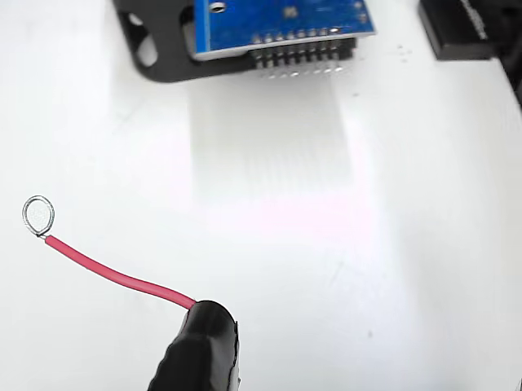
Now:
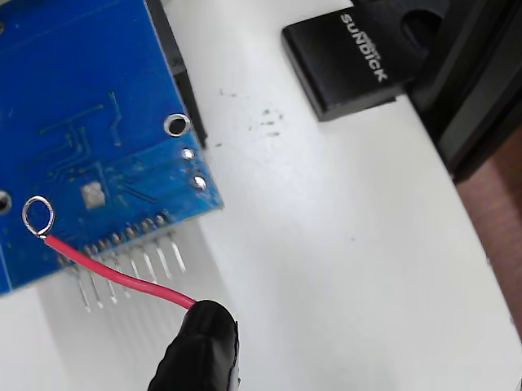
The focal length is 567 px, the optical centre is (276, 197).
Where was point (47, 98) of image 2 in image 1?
out of view
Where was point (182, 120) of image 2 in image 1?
out of view
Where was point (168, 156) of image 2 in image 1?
out of view
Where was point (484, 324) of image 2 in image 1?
out of view
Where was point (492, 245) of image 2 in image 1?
out of view
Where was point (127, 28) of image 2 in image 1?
out of view
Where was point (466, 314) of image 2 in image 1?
out of view
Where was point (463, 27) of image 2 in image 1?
out of view
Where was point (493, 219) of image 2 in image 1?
out of view
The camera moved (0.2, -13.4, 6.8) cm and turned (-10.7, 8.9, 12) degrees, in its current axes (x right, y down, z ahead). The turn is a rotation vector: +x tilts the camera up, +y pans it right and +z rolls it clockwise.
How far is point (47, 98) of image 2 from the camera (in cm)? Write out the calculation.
Same point in image 1: out of view, so can't triangulate
Depth by eye ~ 13.9 cm
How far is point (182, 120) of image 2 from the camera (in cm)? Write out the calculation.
Same point in image 1: out of view, so can't triangulate
Depth by eye ~ 14.3 cm
